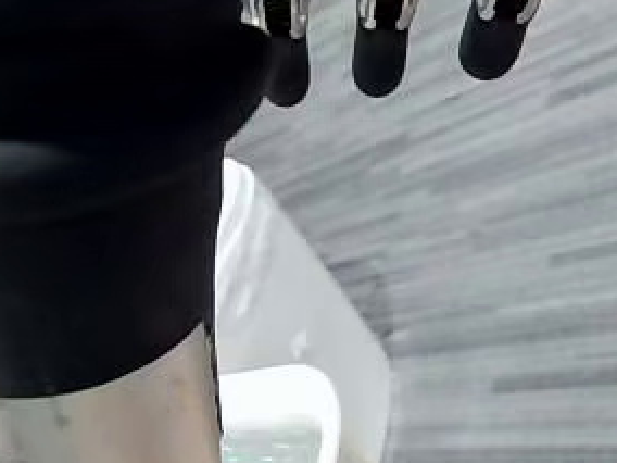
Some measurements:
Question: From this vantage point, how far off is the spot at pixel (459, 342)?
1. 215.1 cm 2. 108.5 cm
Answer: 2

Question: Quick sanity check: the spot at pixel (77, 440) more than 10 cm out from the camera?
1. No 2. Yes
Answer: 1

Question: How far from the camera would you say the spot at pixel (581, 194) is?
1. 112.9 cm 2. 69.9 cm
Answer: 1

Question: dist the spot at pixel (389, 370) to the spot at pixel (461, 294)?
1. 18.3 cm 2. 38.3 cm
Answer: 1

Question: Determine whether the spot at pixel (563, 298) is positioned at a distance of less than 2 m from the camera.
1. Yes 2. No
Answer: 1

